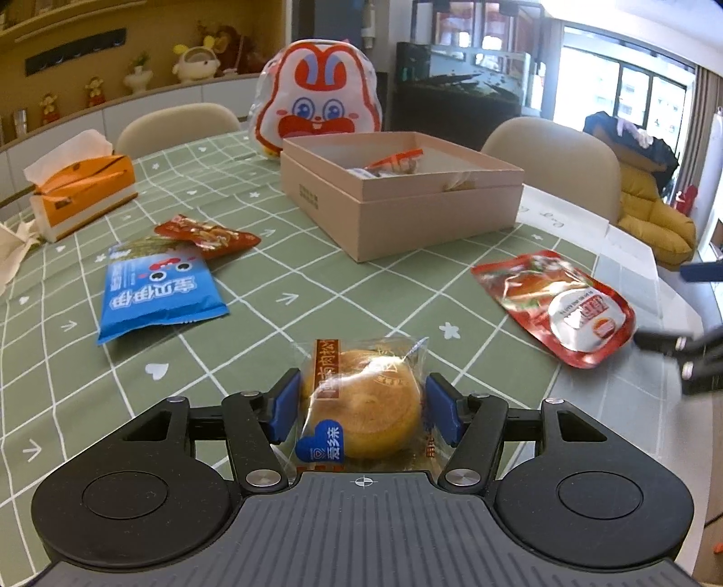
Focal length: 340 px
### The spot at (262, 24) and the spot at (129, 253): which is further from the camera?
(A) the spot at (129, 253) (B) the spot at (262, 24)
(B)

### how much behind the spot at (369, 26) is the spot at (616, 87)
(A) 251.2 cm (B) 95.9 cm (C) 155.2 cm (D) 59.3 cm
(B)

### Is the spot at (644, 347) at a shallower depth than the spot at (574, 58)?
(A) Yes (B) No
(A)

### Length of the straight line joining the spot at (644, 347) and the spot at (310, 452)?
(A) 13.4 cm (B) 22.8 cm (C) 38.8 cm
(B)

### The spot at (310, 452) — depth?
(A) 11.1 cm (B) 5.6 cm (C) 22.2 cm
(A)

